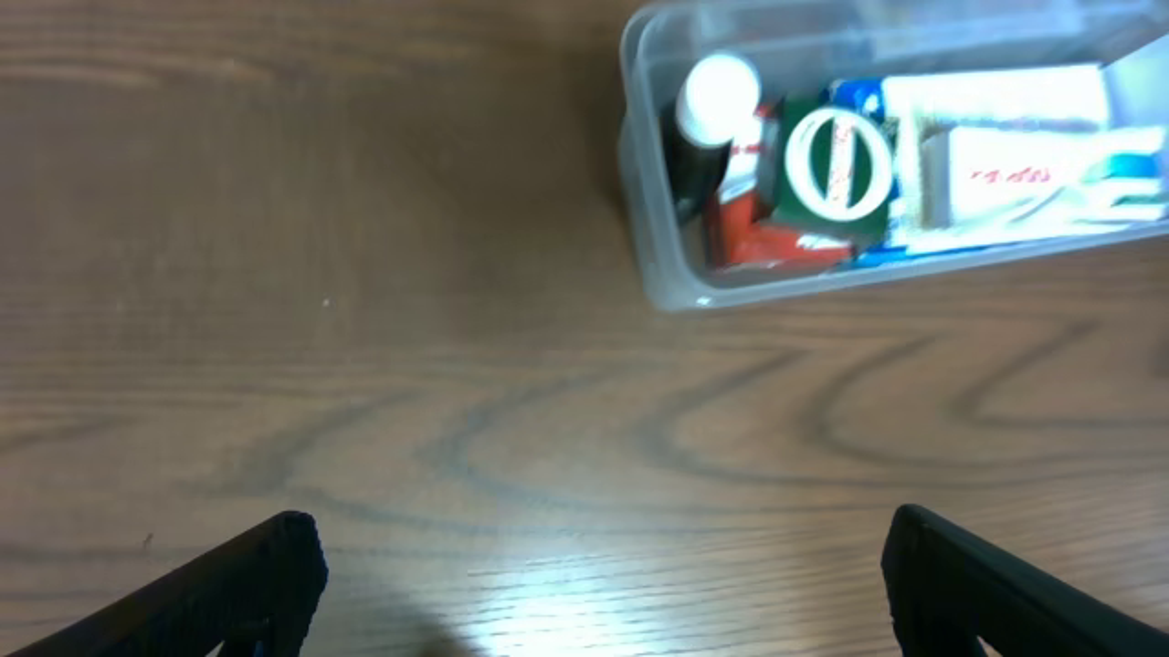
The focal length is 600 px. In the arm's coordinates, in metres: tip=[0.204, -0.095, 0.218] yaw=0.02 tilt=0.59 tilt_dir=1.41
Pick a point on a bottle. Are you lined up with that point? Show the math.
Bottle: pixel (716, 103)
Spot straight below the gripper: (533, 441)
Offset right in the image ≈ 0.066 m
Offset up in the image ≈ 0.141 m
Image right, in the arm's axes = (cos(yaw), sin(yaw)) = (cos(0.02), sin(0.02)) = (1.000, 0.020)
Image up, in the arm's axes = (-sin(yaw), cos(yaw)) = (-0.020, 1.000)
Move = offset right × image right + offset up × image up = 0.066 × (1.000, 0.020) + 0.141 × (-0.020, 1.000) = (0.063, 0.142) m
Goal = tip + move = (0.204, -0.095) + (0.063, 0.142) = (0.267, 0.047) m
Length of the move = √(0.063² + 0.142²) = 0.155 m
Lined up (within 0.02 m)? 0.155 ≥ 0.02, so no
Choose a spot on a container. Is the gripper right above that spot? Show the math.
Container: pixel (813, 42)
Spot straight below the gripper: (533, 441)
Offset right in the image ≈ 0.133 m
Offset up in the image ≈ 0.202 m
Image right, in the arm's axes = (cos(yaw), sin(yaw)) = (cos(0.02), sin(0.02)) = (1.000, 0.020)
Image up, in the arm's axes = (-sin(yaw), cos(yaw)) = (-0.020, 1.000)
Move = offset right × image right + offset up × image up = 0.133 × (1.000, 0.020) + 0.202 × (-0.020, 1.000) = (0.129, 0.205) m
Goal = tip + move = (0.204, -0.095) + (0.129, 0.205) = (0.333, 0.110) m
Length of the move = √(0.129² + 0.205²) = 0.242 m
Lined up (within 0.02 m)? 0.242 ≥ 0.02, so no
